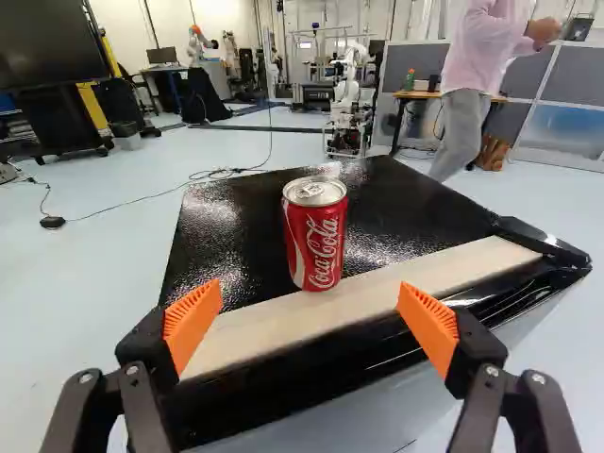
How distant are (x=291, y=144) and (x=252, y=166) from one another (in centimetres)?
98.3

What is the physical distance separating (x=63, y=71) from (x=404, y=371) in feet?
13.473

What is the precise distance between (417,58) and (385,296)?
3.441 metres

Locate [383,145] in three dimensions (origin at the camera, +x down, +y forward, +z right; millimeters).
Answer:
(-1378, 3353, 1111)

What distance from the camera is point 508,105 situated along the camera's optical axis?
99.72 inches

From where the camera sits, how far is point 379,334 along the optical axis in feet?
0.674

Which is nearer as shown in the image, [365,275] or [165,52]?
[365,275]

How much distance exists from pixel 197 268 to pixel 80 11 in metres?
3.749

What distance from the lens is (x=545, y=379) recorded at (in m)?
0.096

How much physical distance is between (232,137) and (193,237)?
4.018m

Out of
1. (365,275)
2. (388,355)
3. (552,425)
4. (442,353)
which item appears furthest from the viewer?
(365,275)

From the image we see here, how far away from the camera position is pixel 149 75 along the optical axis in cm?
539.7

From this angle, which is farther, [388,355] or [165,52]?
[165,52]

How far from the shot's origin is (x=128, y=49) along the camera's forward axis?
186.81 inches

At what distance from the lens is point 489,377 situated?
0.098 m

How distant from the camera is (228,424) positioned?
0.169 metres

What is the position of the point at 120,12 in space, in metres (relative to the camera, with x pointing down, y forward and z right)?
(-4.565, 4.303, -3.815)

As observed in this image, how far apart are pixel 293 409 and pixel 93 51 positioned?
12.746ft

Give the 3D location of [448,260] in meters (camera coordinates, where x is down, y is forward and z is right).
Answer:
(0.027, 0.264, 0.165)

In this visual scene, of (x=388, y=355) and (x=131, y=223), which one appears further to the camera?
(x=131, y=223)

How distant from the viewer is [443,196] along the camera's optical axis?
15.82 inches

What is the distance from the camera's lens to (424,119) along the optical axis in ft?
9.993

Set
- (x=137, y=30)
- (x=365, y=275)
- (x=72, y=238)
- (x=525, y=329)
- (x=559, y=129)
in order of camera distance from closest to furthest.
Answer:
1. (x=365, y=275)
2. (x=525, y=329)
3. (x=72, y=238)
4. (x=559, y=129)
5. (x=137, y=30)
